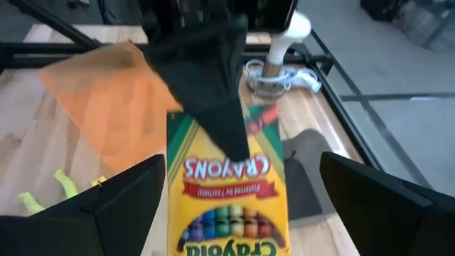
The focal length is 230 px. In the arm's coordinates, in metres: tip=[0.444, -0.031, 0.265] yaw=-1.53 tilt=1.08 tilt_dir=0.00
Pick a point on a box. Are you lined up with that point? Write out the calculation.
Box: at (227, 192)
Spot straight below the gripper: (240, 195)
Error right in the picture ≈ -0.008 m
Error up in the picture ≈ 0.002 m
Picture right, in the arm's axes = (cos(yaw), sin(yaw)) = (cos(-1.53), sin(-1.53)) = (0.041, -0.999)
Picture up, in the arm's axes = (-sin(yaw), cos(yaw)) = (0.999, 0.041)
Move = error right · picture right + error up · picture up = -0.008 · (0.041, -0.999) + 0.002 · (0.999, 0.041) = (0.002, 0.008) m
Goal = tip + move = (0.444, -0.031) + (0.002, 0.008) = (0.446, -0.023) m
Distance to move = √(0.002² + 0.008²) = 0.008 m
Lined up (within 0.02 m)? 0.008 < 0.02, so yes
